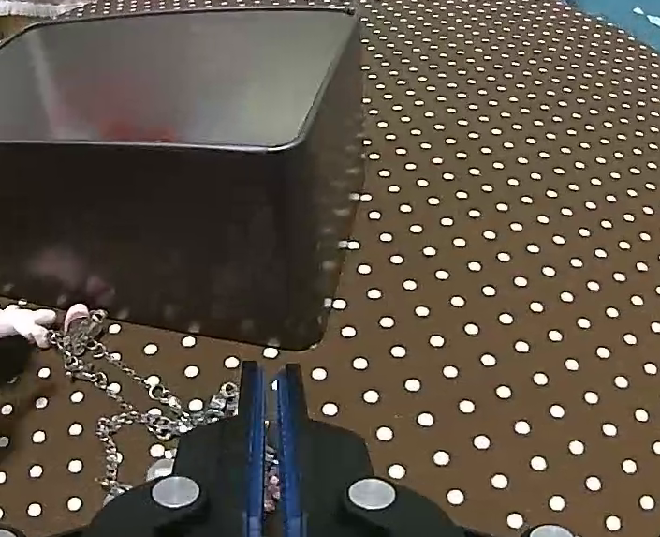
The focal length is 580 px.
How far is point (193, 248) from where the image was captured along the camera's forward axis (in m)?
0.150

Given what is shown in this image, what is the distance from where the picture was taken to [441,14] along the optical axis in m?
0.361

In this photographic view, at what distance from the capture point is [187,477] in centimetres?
8.8

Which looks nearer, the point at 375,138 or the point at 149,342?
the point at 149,342

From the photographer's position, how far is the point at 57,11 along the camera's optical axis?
0.962 metres

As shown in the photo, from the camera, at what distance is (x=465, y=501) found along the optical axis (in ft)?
0.436

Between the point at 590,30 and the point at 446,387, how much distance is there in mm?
300

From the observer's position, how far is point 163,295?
167 mm

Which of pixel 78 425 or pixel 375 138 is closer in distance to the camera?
pixel 78 425

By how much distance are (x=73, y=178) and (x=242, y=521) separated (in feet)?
0.335

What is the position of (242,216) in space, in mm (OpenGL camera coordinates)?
(-21, 12, -139)

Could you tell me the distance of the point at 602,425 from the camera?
14.5 cm

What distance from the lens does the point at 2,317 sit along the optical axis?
0.172m

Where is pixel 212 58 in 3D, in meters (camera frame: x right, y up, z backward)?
(-0.034, 0.063, -0.163)

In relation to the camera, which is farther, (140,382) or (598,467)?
(140,382)

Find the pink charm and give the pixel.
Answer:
(21, 322)

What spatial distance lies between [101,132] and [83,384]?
0.077 metres

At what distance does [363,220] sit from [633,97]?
0.180 metres
